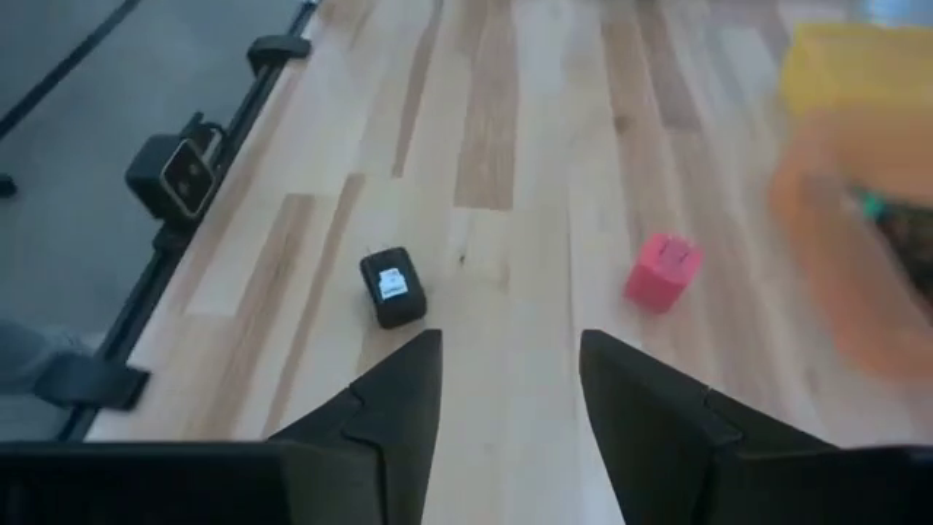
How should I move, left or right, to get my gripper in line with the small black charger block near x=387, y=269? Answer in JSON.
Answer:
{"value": "left"}
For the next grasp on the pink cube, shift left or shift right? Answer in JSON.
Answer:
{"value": "right"}
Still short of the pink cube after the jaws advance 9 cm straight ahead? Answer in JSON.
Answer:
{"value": true}
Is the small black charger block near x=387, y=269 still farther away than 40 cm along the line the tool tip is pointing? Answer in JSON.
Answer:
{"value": false}
